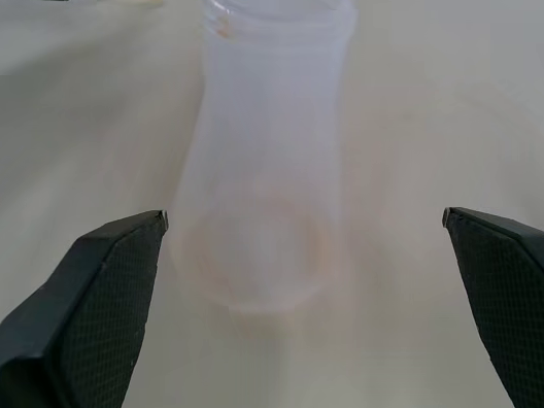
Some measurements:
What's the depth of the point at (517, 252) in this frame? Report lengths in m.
0.069
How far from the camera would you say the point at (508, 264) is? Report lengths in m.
0.072
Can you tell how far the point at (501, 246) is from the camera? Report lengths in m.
0.075
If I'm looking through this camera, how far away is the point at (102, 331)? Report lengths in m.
0.067
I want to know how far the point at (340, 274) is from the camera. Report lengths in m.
0.175
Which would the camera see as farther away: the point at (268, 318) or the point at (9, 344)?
point at (268, 318)
